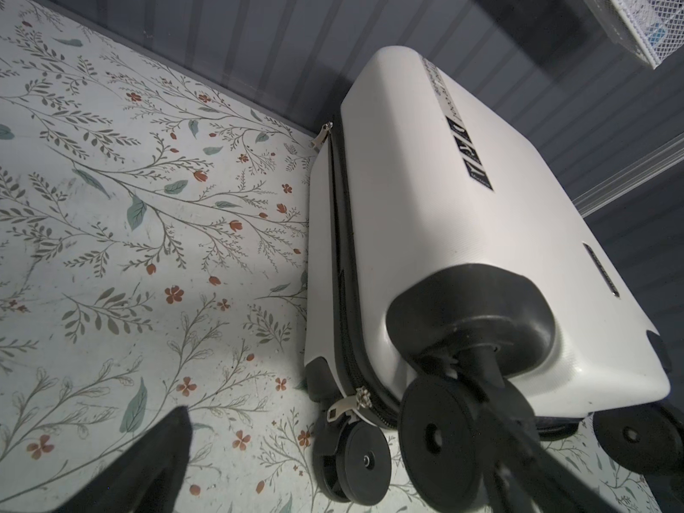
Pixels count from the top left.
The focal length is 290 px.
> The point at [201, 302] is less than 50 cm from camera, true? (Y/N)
Y
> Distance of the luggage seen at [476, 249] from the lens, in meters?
That's 0.169 m.
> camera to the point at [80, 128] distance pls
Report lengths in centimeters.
The camera is 29.4 cm from the point at [80, 128].
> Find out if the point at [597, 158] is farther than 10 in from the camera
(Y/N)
Y
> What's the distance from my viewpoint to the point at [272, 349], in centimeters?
Approximately 29.1 cm.
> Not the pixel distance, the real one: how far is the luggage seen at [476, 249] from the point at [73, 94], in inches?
roughly 17.1 in
